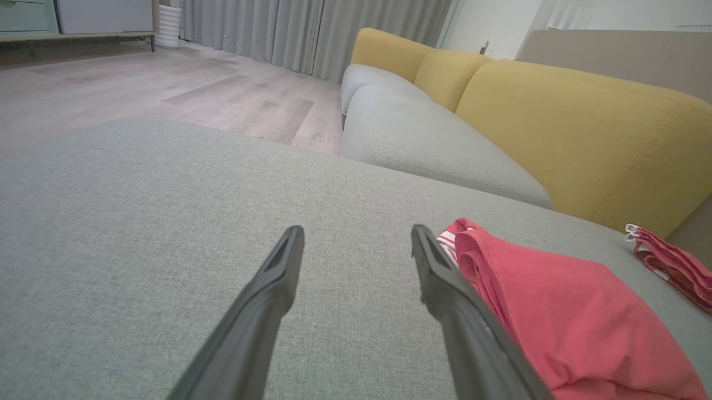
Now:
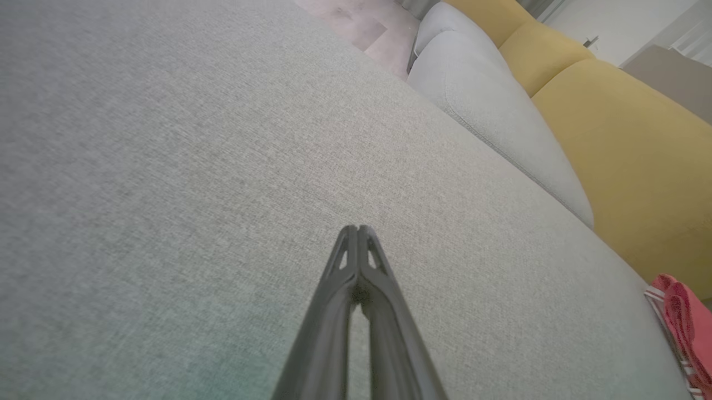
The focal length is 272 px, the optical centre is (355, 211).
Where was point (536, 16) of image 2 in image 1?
[434, 45]
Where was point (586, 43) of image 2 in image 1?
[481, 50]
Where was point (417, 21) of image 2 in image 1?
[338, 85]
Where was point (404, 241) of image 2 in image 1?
[329, 304]
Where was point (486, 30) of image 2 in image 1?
[397, 71]
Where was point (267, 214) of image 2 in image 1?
[186, 333]
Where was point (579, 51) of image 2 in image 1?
[477, 59]
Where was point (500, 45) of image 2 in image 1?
[414, 79]
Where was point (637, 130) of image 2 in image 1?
[548, 104]
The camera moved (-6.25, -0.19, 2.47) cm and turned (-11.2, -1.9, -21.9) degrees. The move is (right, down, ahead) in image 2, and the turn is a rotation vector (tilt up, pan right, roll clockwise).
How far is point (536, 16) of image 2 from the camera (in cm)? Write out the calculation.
Match in image 1: (434, 45)
Lens distortion: too large to triangulate
Depth by eye ≈ 278.5 cm
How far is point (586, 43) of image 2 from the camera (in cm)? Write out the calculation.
Match in image 1: (481, 50)
Lens distortion: too large to triangulate
Depth by eye ≈ 179.4 cm
